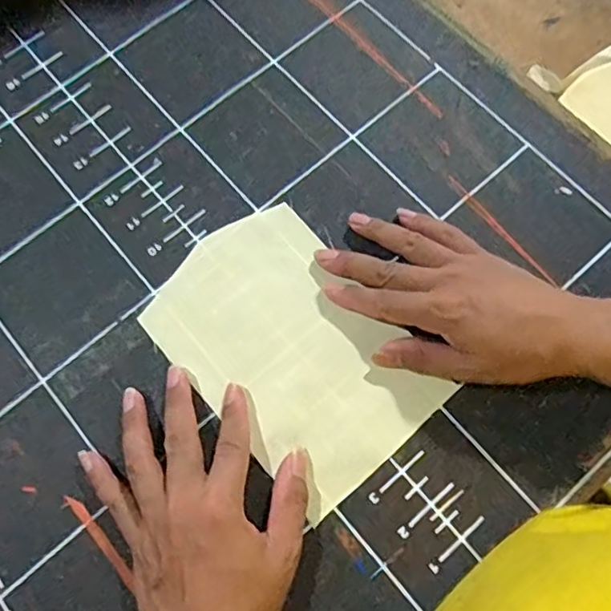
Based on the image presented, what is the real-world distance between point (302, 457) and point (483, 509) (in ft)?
0.410

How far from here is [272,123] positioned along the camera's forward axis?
0.474 m

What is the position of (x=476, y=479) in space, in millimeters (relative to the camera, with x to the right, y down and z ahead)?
(115, 117, 389)

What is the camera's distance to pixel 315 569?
0.377m

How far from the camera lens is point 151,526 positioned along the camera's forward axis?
0.352 m

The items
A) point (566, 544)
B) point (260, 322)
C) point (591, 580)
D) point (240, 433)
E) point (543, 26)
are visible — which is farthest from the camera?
point (543, 26)

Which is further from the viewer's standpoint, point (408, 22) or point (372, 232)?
point (408, 22)

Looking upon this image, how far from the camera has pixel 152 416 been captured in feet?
1.315

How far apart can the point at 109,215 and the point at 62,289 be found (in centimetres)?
6.7

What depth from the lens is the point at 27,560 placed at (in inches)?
15.04

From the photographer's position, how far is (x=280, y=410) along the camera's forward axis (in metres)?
0.403

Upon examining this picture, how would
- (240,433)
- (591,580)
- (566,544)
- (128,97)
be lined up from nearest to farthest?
(591,580) → (566,544) → (240,433) → (128,97)

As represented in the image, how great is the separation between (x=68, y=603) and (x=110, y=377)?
14.8cm

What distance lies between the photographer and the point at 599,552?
308 millimetres

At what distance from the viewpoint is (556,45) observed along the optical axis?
2.354 ft

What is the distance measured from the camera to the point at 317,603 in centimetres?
37.2

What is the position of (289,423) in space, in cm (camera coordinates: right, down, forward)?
(-1.1, 8.2, 40.0)

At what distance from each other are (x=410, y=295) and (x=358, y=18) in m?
0.269

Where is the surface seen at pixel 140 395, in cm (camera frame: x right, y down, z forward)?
(-11.5, 6.3, 40.2)

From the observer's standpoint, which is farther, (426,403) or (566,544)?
(426,403)

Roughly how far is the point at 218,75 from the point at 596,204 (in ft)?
1.060

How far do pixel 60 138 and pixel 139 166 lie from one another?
7.1cm

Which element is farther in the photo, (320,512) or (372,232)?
(372,232)
